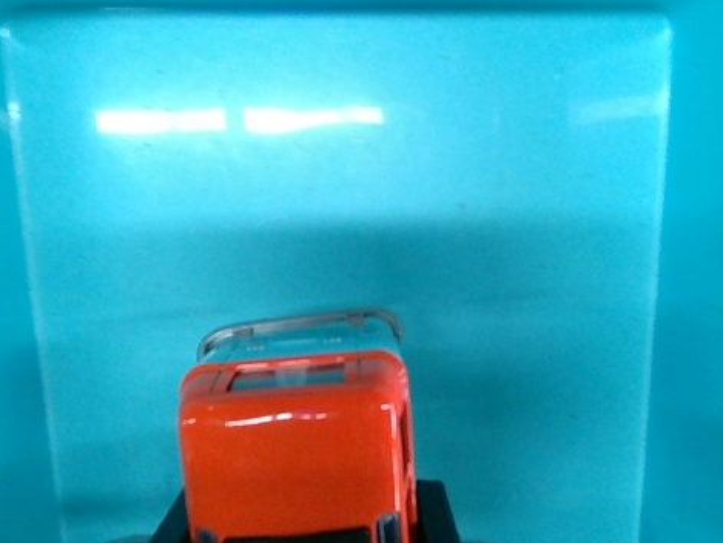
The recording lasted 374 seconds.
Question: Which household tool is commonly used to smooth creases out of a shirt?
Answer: A clothes iron

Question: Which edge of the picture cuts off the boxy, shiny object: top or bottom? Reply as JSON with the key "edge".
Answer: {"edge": "bottom"}

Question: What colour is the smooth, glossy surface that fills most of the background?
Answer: Turquoise blue

Question: What's the 3D distance the spot at x=298, y=454 to the spot at x=51, y=150, in mm?
Answer: 137 millimetres or so.

Question: Between the spot at x=298, y=454 and the spot at x=159, y=386, how much farther out is the latter, in mm?
Answer: I'd say 91 millimetres.

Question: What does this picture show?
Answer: A shiny, boxy red object with a grey bar at one end sits in front of a glossy turquoise surface, with dark parts on either side of it.

Question: Can you tell if the spot at x=503, y=50 is more than 500 millimetres away from the camera? (yes/no)
Answer: no

Question: Which of the spot at x=623, y=466 or the spot at x=51, y=150 is the shorter distance from the camera?
Answer: The spot at x=51, y=150 is closest.

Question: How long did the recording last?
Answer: The recording lasted 374 seconds.

